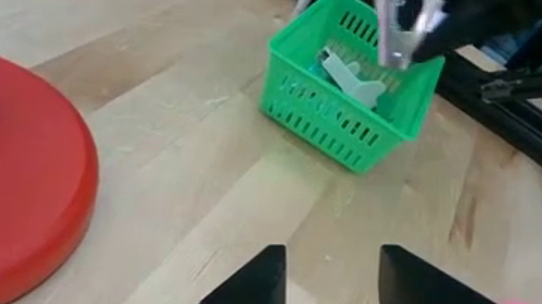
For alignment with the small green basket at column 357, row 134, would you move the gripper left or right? right
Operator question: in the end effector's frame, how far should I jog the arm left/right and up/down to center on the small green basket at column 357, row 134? 3.8 cm to the right; 2.8 cm down
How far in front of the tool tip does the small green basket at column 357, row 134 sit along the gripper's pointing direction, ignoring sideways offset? roughly 22.8 cm
